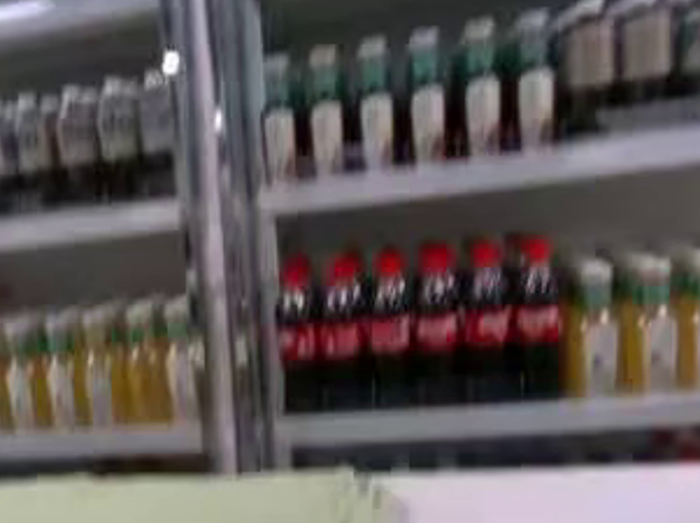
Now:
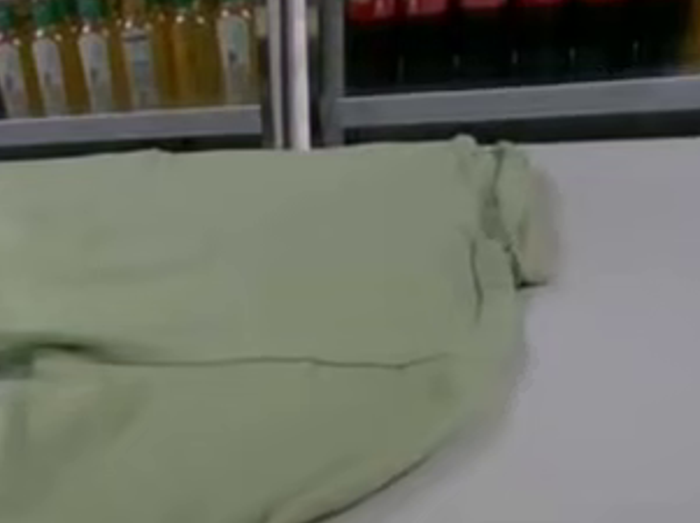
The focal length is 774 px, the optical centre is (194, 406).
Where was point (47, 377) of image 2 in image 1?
out of view
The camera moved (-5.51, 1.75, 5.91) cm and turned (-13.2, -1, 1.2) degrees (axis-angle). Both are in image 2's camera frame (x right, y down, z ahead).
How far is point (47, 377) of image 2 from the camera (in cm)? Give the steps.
Same point in image 1: out of view, so can't triangulate
Estimated depth ≈ 35.0 cm
